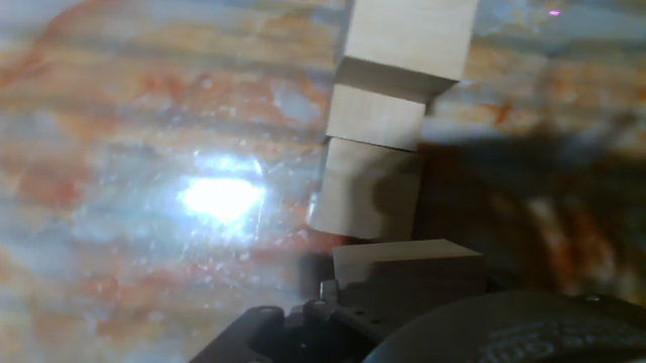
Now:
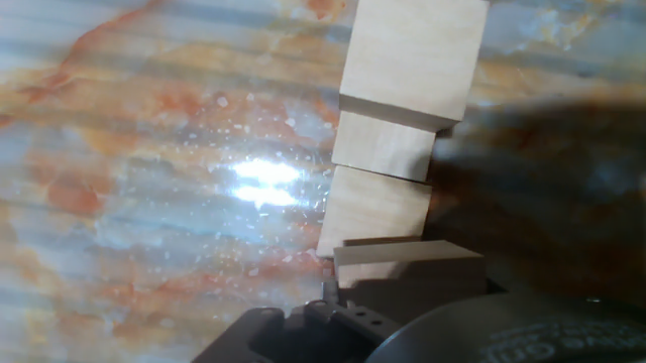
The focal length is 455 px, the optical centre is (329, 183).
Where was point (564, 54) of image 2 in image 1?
[533, 36]
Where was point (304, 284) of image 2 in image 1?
[296, 266]
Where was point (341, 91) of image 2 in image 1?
[347, 53]
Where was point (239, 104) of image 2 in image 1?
[225, 86]
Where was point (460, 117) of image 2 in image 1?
[460, 77]
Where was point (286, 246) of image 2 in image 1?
[276, 228]
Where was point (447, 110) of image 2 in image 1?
[446, 70]
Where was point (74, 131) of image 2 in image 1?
[47, 117]
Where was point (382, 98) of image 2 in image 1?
[386, 60]
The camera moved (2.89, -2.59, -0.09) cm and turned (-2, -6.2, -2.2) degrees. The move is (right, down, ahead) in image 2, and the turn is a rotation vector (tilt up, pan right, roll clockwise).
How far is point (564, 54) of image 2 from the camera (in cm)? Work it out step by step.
In image 1: (533, 36)
Lens distortion: small
Corrected for the turn = (533, 36) rotated by (2, 6.2, 2.2) degrees = (605, 19)
Disparity in x = 605 − 564 = 41 px
Pixels from centre = 605 − 329 = 276 px
Depth = (focal length × move right − pixels from centre × move ahead) ÷ disparity = (455 × 2.89 − 276 × (-0.09)) ÷ 41 = (1314.95 − (-24.84)) ÷ 41 = 1339.79 ÷ 41 = 32.7 cm
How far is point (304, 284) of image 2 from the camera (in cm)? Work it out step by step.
In image 1: (296, 266)
Lens distortion: small
Corrected for the turn = (296, 266) rotated by (2, 6.2, 2.2) degrees = (343, 249)
Disparity in x = 343 − 304 = 39 px
Pixels from centre = 343 − 329 = 14 px
Depth = (focal length × move right − pixels from centre × move ahead) ÷ disparity = (455 × 2.89 − 14 × (-0.09)) ÷ 39 = (1314.95 − (-1.26)) ÷ 39 = 1316.21 ÷ 39 = 33.7 cm
